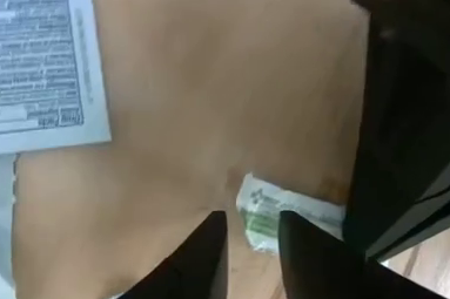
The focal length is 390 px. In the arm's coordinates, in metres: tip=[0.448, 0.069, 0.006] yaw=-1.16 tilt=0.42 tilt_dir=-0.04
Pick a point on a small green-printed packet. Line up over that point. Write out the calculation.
Small green-printed packet: at (273, 213)
Going straight down, the gripper lands at: (249, 226)
Error right in the image ≈ 0.008 m
Error up in the image ≈ 0.003 m
Image right, in the arm's axes = (cos(yaw), sin(yaw)) = (cos(-1.16), sin(-1.16)) = (0.399, -0.917)
Image up, in the arm's axes = (-sin(yaw), cos(yaw)) = (0.917, 0.399)
Move = error right * image right + error up * image up = 0.008 * (0.399, -0.917) + 0.003 * (0.917, 0.399) = (0.006, -0.006) m
Target = tip + move = (0.448, 0.069) + (0.006, -0.006) = (0.454, 0.063) m
Length of the move = sqrt(0.006^2 + (-0.006)^2) = 0.008 m
Lined up already (within 0.02 m)? 0.008 < 0.02, so yes
